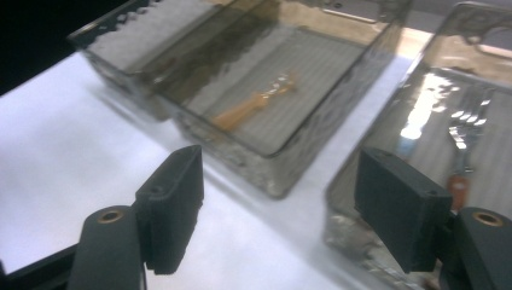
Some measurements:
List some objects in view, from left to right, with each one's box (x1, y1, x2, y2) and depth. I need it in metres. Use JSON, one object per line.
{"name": "fork with brown handle", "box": [211, 72, 296, 132], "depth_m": 0.302}
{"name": "clear plastic tray", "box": [325, 4, 512, 289], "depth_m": 0.269}
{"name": "fork with brown handle", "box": [447, 85, 494, 210], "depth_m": 0.260}

